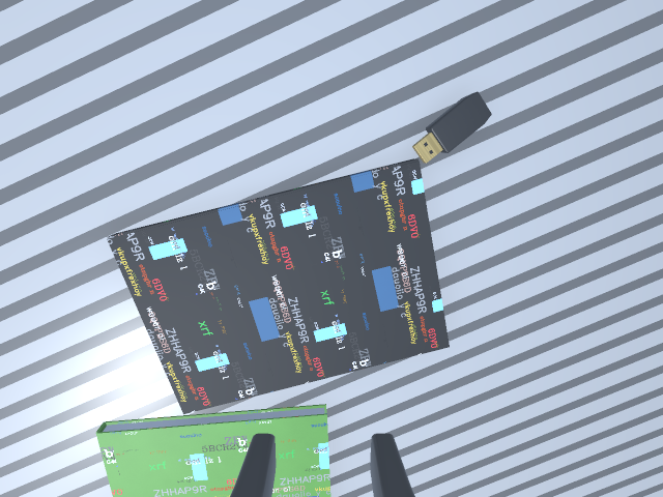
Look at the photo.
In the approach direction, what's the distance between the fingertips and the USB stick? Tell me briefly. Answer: Around 11.3 cm to go.
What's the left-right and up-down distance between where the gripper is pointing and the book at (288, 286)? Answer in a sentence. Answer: Adjust 2.1 cm left and 1.1 cm up.
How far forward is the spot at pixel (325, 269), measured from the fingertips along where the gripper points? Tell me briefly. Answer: 11.0 cm in the pointing direction.
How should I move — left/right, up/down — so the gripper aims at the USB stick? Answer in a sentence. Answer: Correction is 7.0 cm right and 10.1 cm up.
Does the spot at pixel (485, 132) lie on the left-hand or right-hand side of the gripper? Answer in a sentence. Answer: The answer is right.
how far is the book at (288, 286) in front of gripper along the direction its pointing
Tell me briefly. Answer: Around 10.9 cm to go.
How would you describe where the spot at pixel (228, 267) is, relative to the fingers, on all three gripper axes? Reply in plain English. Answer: To get to the spot at pixel (228, 267): 5.5 cm left, 2.4 cm up and 10.7 cm forward.
